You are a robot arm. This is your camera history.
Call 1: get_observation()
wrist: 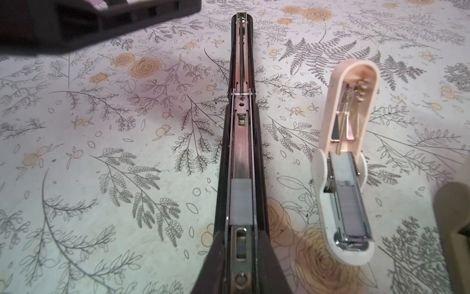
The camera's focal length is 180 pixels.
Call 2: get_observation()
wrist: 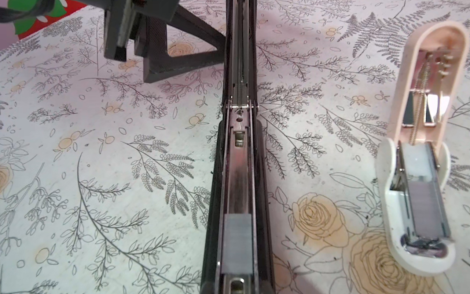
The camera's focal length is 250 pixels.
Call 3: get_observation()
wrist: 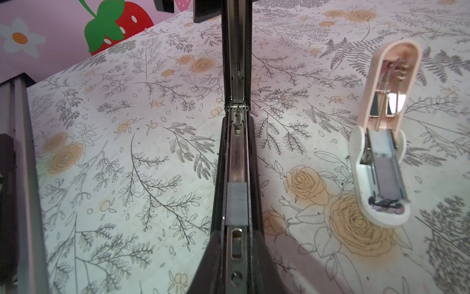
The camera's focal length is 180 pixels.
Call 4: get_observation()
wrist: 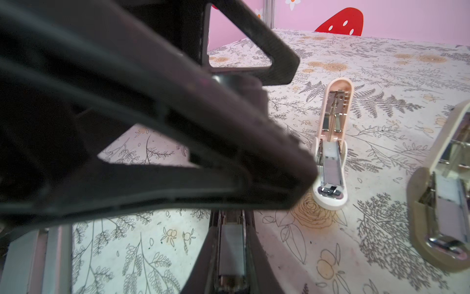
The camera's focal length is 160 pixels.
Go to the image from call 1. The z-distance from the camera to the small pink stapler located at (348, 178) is 11.6 cm.
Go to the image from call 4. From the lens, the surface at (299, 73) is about 34.1 cm away.
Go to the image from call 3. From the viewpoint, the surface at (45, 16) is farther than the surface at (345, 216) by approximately 21.8 cm.
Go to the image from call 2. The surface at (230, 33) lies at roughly 20.4 cm from the camera.
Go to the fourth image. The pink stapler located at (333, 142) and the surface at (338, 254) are 9.2 cm apart.
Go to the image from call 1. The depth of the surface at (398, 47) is 21.4 cm.
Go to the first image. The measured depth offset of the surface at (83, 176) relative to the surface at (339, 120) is 4.3 cm.
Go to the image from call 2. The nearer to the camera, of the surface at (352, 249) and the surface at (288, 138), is the surface at (352, 249).
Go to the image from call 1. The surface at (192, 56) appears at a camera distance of 23.8 cm.
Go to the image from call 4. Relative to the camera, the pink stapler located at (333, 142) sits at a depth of 16.4 cm.
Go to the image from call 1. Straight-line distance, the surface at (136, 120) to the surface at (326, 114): 17.3 cm.
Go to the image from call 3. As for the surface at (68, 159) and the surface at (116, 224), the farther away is the surface at (68, 159).
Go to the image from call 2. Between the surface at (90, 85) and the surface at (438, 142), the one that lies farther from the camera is the surface at (90, 85).
